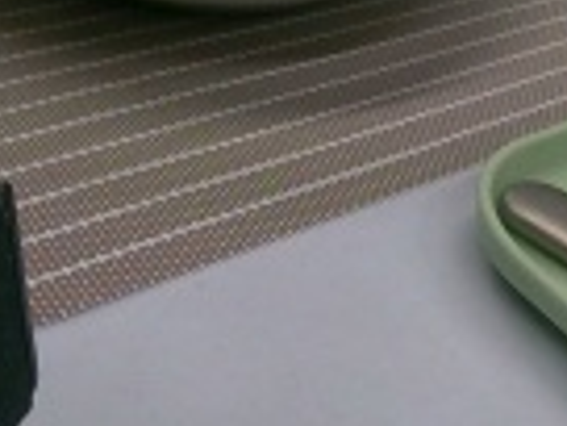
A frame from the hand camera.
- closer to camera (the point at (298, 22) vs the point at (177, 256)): The point at (177, 256)
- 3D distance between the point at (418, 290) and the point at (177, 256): 2.1 inches
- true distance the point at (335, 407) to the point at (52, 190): 3.5 inches
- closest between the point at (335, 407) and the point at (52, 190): The point at (335, 407)
